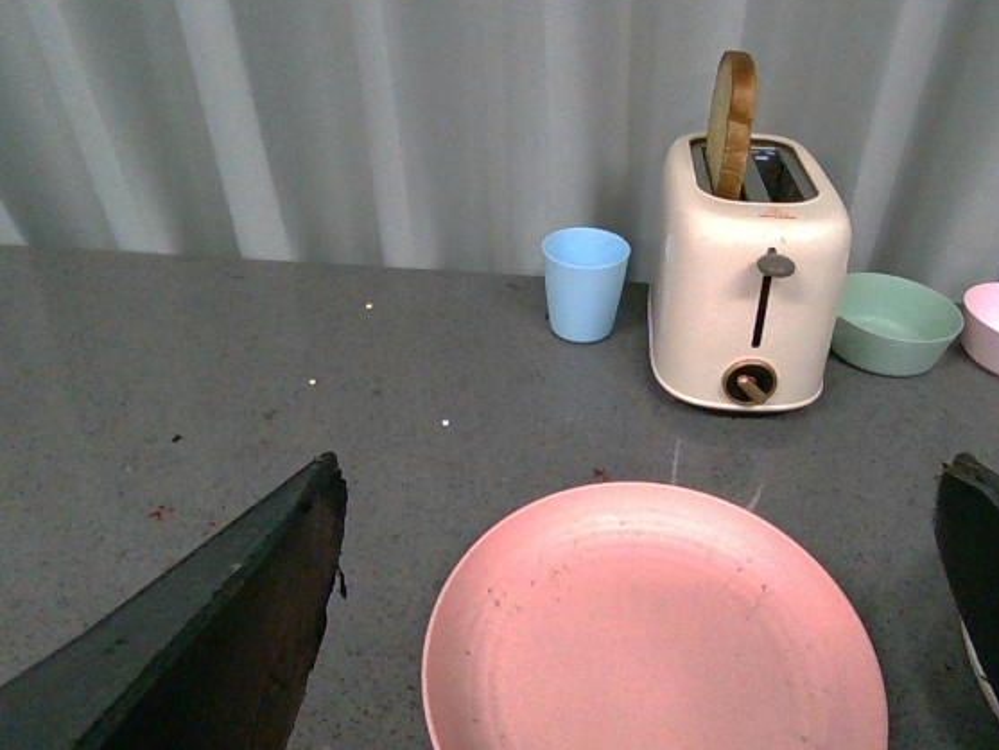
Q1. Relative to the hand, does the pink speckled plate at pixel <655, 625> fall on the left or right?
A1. Right.

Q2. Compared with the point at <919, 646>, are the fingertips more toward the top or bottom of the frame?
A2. Top.

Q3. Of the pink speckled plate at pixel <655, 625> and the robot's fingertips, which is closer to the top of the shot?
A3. The robot's fingertips.

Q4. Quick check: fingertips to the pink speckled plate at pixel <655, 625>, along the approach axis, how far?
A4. 189 mm.

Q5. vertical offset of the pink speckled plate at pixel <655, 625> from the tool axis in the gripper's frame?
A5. Down by 278 mm.

